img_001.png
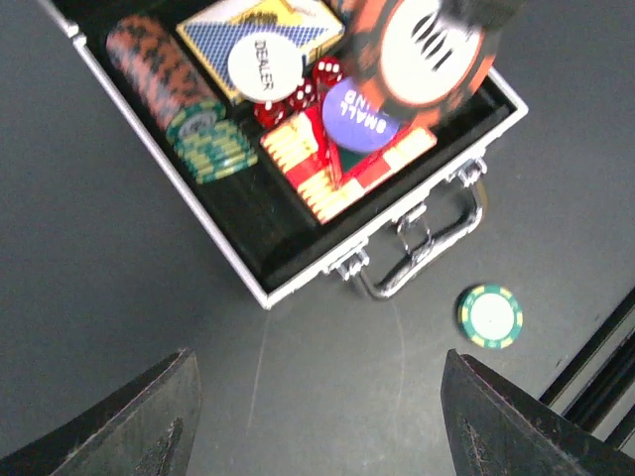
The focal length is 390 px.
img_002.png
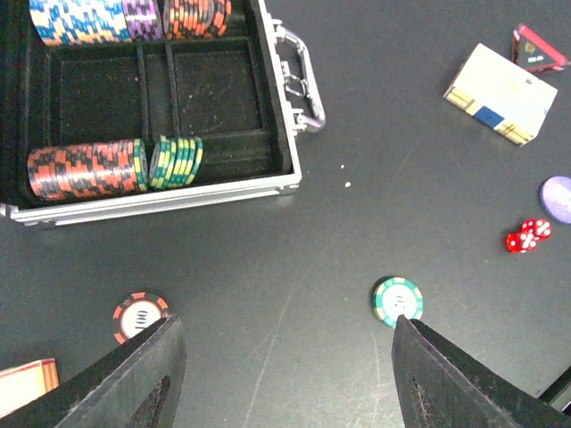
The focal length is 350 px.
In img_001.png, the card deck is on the left.
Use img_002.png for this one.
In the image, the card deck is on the right.
